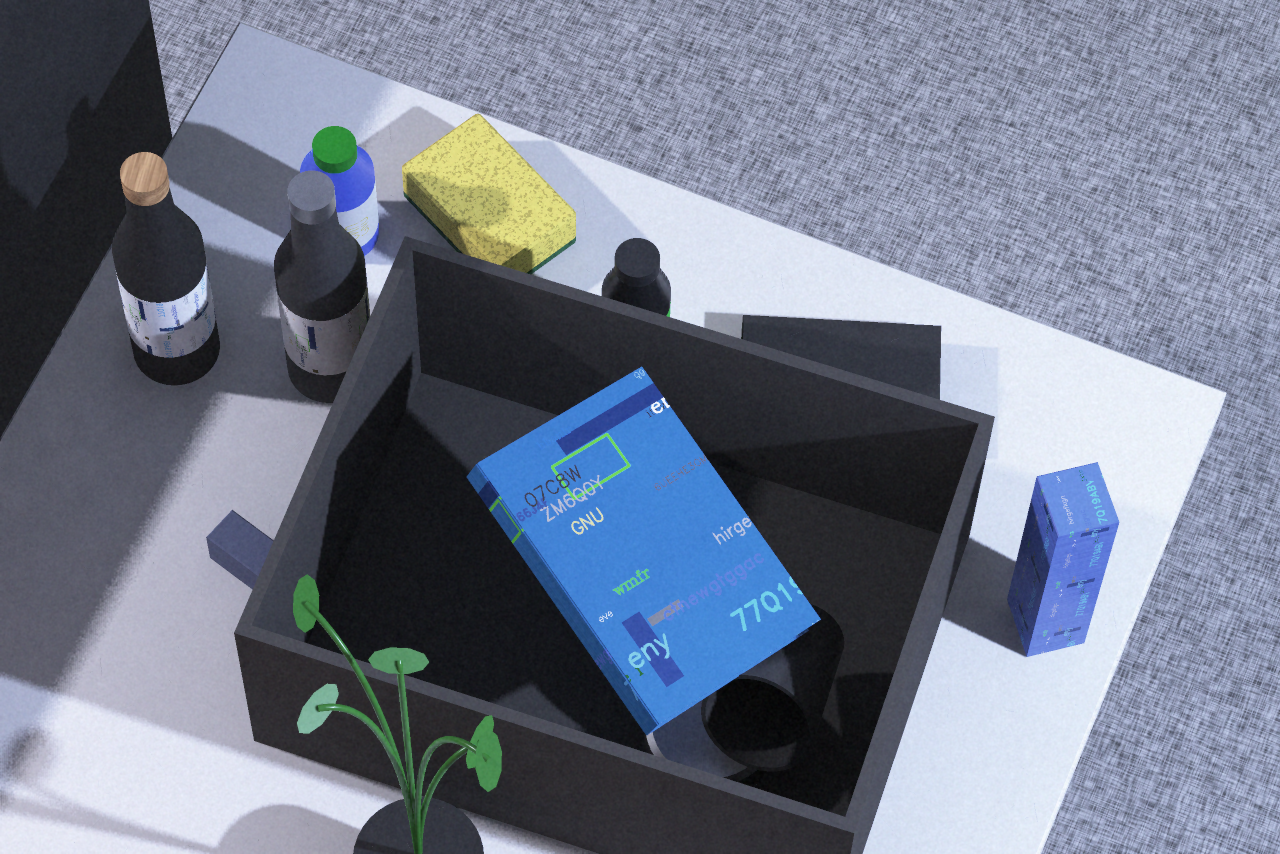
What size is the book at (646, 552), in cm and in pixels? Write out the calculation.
True size ≈ 19.9 cm
Endpoints: (553, 418), (734, 678)
Apparent size = √((734 - 553)² + (678 - 418)²) = 317 px
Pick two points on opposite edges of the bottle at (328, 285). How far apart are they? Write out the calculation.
True size ≈ 5.8 cm
Endpoints: (277, 292), (366, 280)
Apparent size = √((366 - 277)² + (292 - 280)²) = 90 px
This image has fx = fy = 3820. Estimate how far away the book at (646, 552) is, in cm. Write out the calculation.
Distance from the camera = focal length · true size / apparent size = 3820 · 19.9 / 317 = 239.8 cm
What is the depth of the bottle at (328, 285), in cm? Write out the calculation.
Distance from the camera = focal length · true size / apparent size = 3820 · 5.8 / 90 = 246.2 cm
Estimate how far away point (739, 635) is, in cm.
238.2
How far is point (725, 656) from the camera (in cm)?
237.3
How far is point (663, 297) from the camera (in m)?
2.533
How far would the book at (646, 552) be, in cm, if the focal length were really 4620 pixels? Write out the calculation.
Distance from the camera = focal length · true size / apparent size = 4620 · 19.9 / 317 = 290.0 cm
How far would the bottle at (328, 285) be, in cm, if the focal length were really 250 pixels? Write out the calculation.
Distance from the camera = focal length · true size / apparent size = 250 · 5.8 / 90 = 16.1 cm
